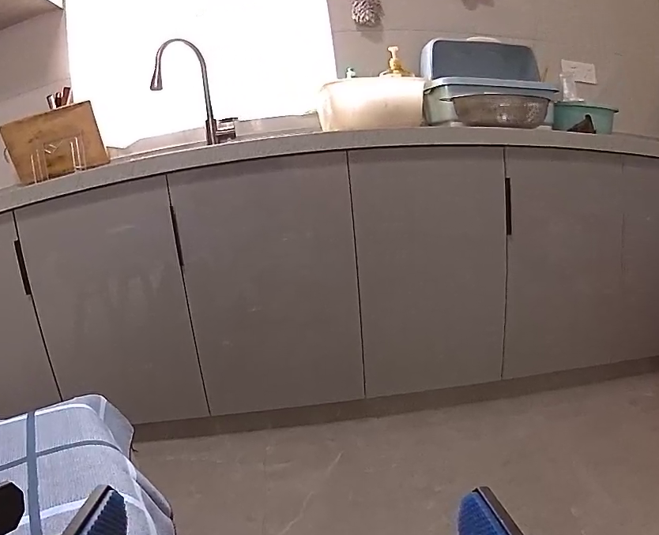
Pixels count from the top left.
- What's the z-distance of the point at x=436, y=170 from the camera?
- 116.6 cm
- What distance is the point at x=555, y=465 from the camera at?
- 103.6 cm
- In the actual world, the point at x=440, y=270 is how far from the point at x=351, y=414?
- 46.3 cm
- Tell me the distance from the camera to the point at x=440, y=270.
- 122.5 cm
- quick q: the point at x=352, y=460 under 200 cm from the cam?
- yes
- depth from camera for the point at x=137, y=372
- 119.5 cm
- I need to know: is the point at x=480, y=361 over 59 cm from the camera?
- yes
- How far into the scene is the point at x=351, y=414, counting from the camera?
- 130.1 cm
